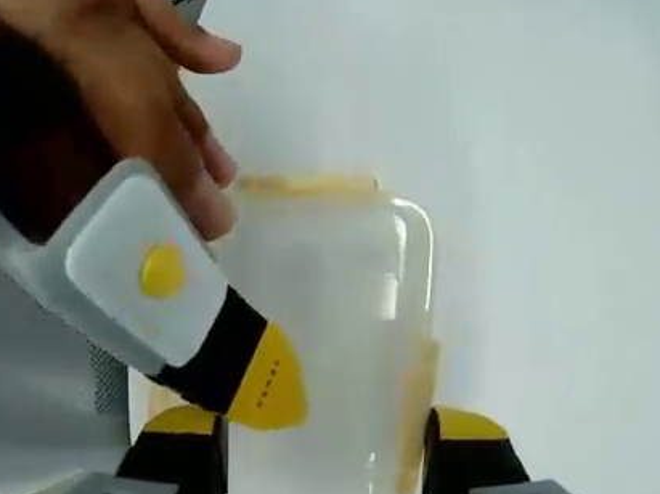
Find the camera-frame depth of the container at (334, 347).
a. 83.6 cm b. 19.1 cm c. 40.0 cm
b

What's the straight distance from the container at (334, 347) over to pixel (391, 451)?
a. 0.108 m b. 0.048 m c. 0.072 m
c

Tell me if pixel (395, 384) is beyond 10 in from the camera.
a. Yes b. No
b

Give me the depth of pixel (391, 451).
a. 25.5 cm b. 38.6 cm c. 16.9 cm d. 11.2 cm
c

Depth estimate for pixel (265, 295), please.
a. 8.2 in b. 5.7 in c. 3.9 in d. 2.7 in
a

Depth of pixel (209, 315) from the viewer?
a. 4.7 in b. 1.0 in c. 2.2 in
c

